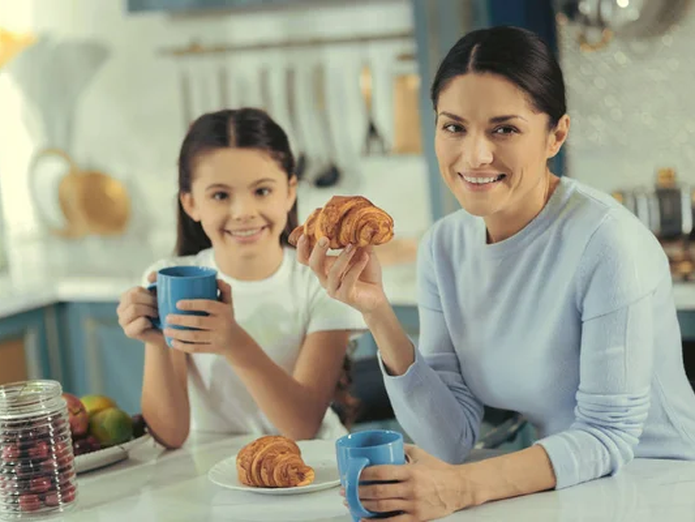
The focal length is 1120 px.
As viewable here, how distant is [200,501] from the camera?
139cm

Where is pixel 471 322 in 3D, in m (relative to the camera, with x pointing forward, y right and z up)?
(1.58, 0.18, -0.09)

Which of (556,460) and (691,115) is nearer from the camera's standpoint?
(556,460)

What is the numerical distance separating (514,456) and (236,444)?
0.49 m

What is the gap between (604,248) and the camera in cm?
143

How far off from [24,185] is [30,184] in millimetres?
135

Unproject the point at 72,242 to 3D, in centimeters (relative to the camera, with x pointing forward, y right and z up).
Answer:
(396, -98, 7)

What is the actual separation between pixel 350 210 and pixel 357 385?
0.80 meters

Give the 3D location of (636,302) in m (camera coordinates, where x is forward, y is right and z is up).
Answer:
(1.40, 0.36, -0.05)

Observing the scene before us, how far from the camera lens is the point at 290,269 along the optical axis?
71.8 inches

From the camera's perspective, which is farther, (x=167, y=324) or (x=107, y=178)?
(x=107, y=178)

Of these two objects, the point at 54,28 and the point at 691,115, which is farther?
the point at 54,28

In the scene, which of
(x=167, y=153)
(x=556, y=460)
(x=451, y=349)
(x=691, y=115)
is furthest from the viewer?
(x=167, y=153)

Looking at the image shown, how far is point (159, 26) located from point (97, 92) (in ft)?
1.10

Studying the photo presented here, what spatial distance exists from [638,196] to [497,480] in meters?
1.70

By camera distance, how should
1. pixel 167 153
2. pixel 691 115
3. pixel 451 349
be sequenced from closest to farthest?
pixel 451 349
pixel 691 115
pixel 167 153

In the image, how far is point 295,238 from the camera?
144 cm

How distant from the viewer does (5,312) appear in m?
3.18

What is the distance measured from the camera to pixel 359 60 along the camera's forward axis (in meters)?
3.53

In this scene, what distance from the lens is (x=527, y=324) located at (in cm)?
152

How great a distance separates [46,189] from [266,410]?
2.47 meters

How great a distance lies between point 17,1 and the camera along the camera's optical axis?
3974 millimetres

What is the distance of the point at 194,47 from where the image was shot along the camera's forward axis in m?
3.68
